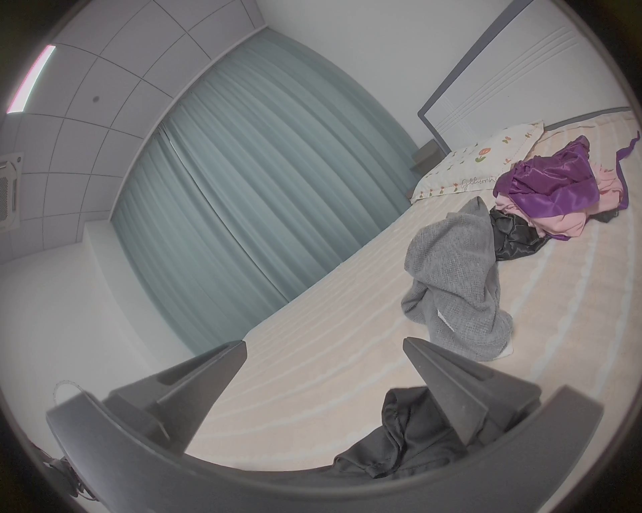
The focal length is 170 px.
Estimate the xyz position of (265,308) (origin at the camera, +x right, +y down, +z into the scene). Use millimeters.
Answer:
(-513, 478, 1534)

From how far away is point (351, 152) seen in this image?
1.247m

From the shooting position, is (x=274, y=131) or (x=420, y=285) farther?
(x=274, y=131)

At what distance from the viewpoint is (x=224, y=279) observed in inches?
59.33

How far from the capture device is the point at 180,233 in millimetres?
1455

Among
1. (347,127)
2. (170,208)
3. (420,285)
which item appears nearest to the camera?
(420,285)

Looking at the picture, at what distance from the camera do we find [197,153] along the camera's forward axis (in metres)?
1.291

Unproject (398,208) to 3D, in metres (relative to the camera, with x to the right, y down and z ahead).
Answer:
(0.642, -0.400, 1.327)

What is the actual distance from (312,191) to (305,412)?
1330 mm

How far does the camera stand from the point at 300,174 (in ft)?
4.236

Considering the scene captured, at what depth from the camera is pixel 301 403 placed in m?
0.272

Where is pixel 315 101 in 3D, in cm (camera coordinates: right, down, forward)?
(-4.3, -132.4, 116.3)

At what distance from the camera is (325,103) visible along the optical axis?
1.168 m

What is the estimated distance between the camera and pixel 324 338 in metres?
0.446

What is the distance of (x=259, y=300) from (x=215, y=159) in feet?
4.488

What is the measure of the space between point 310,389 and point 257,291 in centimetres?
133.0

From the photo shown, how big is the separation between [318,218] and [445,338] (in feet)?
4.124

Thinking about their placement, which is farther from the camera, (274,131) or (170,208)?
(170,208)

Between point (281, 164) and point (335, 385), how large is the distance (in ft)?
4.752

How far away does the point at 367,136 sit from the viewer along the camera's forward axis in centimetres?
122.3

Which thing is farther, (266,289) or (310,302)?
(266,289)

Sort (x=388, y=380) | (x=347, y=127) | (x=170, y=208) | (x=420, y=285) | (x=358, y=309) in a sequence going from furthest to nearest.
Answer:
(x=170, y=208), (x=347, y=127), (x=358, y=309), (x=420, y=285), (x=388, y=380)

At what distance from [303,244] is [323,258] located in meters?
0.198
